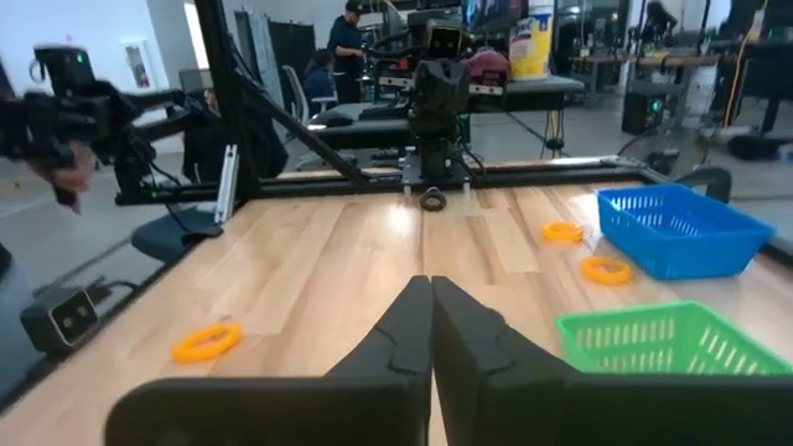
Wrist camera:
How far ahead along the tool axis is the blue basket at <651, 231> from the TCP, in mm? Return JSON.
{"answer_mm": 286}
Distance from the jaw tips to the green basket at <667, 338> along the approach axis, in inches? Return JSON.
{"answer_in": 6.0}
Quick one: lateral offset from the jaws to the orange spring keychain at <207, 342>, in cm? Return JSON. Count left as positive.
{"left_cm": 18.8}
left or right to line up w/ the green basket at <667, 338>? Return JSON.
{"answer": "right"}
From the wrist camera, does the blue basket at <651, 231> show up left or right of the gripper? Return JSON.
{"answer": "right"}
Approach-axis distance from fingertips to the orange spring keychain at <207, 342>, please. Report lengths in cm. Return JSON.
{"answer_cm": 22.2}
